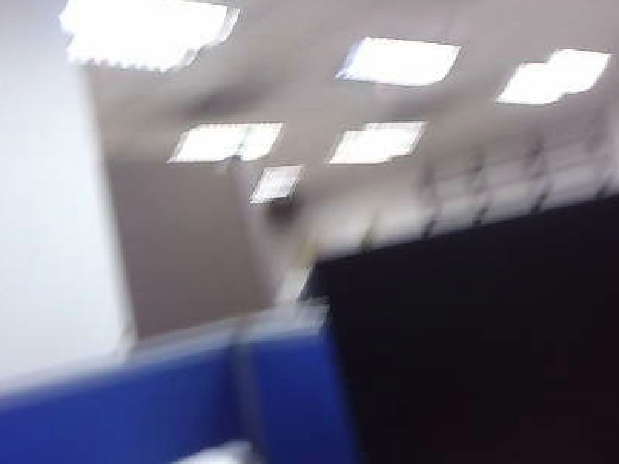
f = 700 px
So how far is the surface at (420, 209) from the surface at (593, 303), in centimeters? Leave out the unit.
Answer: 555.9
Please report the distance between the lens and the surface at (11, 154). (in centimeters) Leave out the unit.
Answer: 234.4
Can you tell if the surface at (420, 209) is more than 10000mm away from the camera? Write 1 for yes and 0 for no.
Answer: 0
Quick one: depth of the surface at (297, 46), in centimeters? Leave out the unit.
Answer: 420.0
